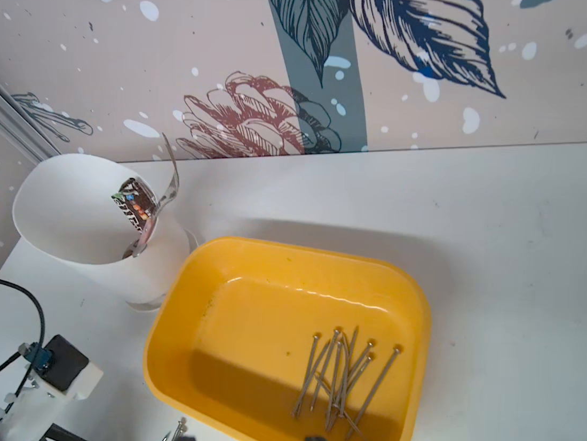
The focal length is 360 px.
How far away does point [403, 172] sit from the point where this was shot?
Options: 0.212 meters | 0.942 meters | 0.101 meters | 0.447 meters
0.447 meters
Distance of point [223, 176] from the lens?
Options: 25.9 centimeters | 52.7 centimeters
52.7 centimeters
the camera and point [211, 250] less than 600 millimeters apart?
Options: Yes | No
Yes
